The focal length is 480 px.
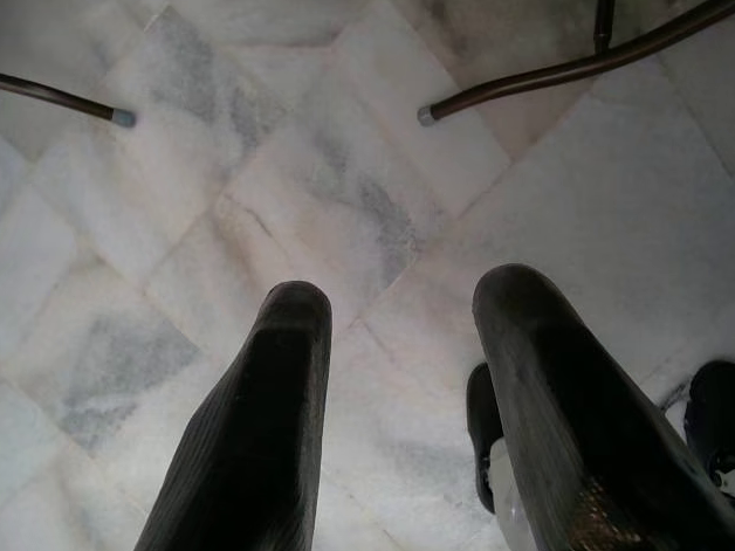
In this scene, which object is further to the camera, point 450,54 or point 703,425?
point 450,54

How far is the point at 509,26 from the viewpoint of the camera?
2.156 ft

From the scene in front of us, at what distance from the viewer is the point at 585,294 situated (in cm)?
63.5

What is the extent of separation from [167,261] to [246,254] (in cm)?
12.4

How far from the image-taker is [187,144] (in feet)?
2.382

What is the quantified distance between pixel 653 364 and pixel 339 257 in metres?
0.435

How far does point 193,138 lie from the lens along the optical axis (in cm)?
72.5

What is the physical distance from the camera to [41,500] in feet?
2.490

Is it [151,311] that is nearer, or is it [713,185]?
[713,185]

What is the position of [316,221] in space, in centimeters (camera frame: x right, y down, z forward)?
(-7.2, -7.6, 69.2)

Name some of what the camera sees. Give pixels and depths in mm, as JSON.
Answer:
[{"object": "floor", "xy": [229, 147], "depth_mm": 715}]

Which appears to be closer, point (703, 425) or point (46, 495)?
point (703, 425)

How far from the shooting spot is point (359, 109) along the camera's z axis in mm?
688

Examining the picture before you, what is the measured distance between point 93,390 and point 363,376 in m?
0.420

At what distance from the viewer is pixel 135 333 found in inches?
28.87

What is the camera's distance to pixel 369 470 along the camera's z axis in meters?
0.671

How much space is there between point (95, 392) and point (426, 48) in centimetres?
70.5

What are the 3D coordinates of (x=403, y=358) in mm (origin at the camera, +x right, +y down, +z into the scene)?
(49, 114, 667)
